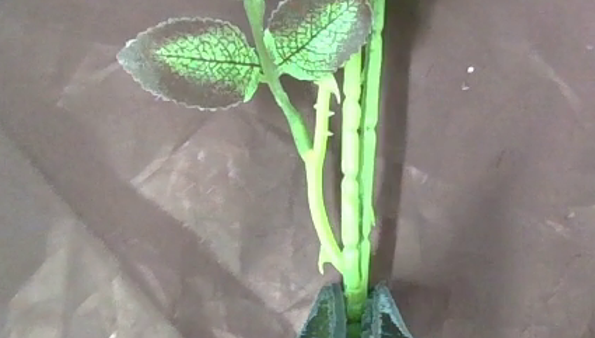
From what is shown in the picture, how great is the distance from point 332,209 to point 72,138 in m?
0.072

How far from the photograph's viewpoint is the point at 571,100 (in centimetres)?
14.4

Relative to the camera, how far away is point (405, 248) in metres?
0.150

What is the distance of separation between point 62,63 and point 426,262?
0.108 metres

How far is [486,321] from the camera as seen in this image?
14.4 centimetres

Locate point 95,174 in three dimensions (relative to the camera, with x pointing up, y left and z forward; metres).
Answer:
(-0.002, 0.052, 0.166)

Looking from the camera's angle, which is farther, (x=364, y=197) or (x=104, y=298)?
(x=104, y=298)

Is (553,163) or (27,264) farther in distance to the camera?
(27,264)

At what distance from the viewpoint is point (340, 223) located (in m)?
0.150

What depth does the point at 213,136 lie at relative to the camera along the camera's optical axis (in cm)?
16.1

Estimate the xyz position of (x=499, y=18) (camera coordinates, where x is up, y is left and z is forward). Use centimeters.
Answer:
(3.7, -5.0, 14.9)

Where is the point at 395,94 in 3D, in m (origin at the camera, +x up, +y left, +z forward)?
(0.018, -0.025, 0.153)

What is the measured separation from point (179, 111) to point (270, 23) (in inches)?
1.82

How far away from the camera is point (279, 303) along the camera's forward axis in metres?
0.155

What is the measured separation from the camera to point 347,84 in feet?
0.460

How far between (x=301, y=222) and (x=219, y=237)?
0.072ft

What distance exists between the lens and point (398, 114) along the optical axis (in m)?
0.152

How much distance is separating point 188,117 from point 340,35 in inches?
2.10

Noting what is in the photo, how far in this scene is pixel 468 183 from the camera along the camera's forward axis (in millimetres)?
148

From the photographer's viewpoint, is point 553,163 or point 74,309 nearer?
point 553,163

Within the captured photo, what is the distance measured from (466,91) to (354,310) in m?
0.062
